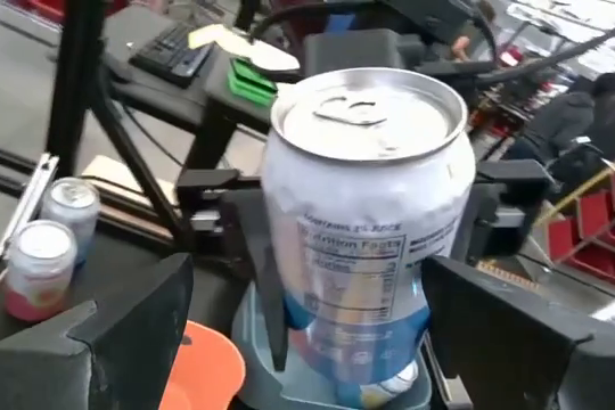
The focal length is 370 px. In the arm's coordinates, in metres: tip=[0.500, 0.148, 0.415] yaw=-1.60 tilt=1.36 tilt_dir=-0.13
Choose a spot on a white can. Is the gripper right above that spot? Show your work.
White can: at (371, 166)
Spot straight below the gripper: (308, 269)
Error right in the image: about -0.001 m
Error up in the image: about 0.002 m
Image right, in the arm's axes = (cos(yaw), sin(yaw)) = (cos(-1.60), sin(-1.60)) = (-0.029, -1.000)
Image up, in the arm's axes = (-sin(yaw), cos(yaw)) = (1.000, -0.029)
Move = error right * image right + error up * image up = -0.001 * (-0.029, -1.000) + 0.002 * (1.000, -0.029) = (0.002, 0.001) m
Target = tip + move = (0.500, 0.148) + (0.002, 0.001) = (0.502, 0.149) m
Distance to move = sqrt(0.002^2 + 0.001^2) = 0.002 m
Lined up (within 0.02 m)? 0.002 < 0.02, so yes
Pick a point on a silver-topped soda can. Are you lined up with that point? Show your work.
Silver-topped soda can: at (70, 206)
Spot straight below the gripper: (308, 269)
Error right in the image: about -0.154 m
Error up in the image: about 0.286 m
Image right, in the arm's axes = (cos(yaw), sin(yaw)) = (cos(-1.60), sin(-1.60)) = (-0.029, -1.000)
Image up, in the arm's axes = (-sin(yaw), cos(yaw)) = (1.000, -0.029)
Move = error right * image right + error up * image up = -0.154 * (-0.029, -1.000) + 0.286 * (1.000, -0.029) = (0.290, 0.146) m
Target = tip + move = (0.500, 0.148) + (0.290, 0.146) = (0.790, 0.294) m
Distance to move = sqrt(0.290^2 + 0.146^2) = 0.325 m
Lined up (within 0.02 m)? 0.325 >= 0.02, so no
